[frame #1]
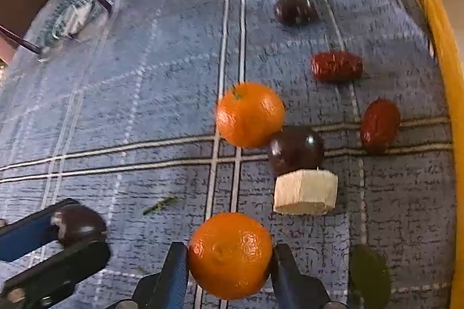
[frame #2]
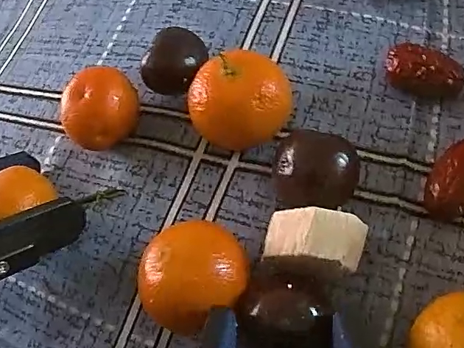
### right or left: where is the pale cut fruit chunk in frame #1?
right

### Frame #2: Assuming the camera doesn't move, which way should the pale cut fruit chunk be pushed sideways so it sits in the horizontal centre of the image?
left

